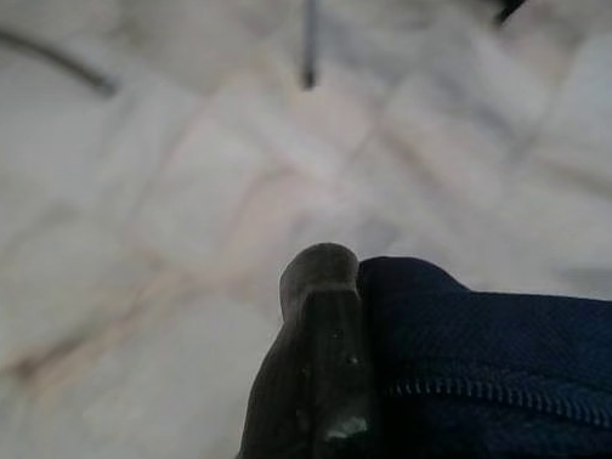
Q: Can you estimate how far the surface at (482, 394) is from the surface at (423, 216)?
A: Approximately 0.810 meters
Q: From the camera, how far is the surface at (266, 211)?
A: Approximately 0.817 meters
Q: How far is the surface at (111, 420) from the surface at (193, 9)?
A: Approximately 0.723 meters
